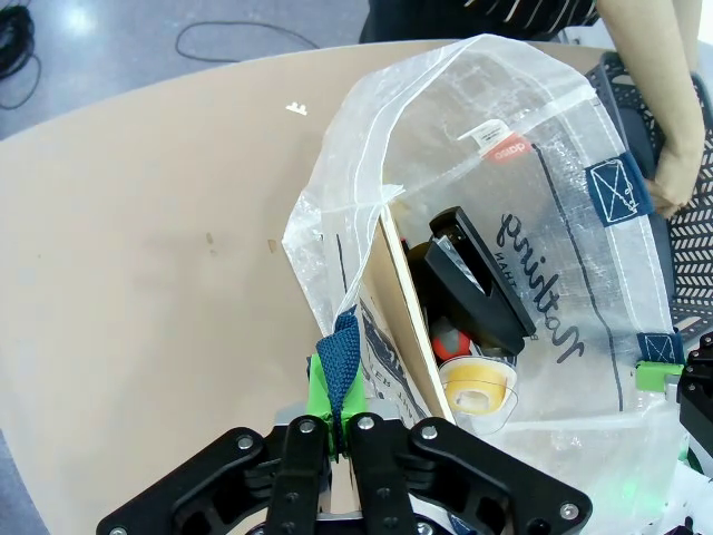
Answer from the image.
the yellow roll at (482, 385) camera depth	0.280 m
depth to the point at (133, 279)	0.344 m
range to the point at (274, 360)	0.365 m
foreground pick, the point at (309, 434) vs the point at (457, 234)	The point at (309, 434)
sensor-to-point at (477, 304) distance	0.273 m
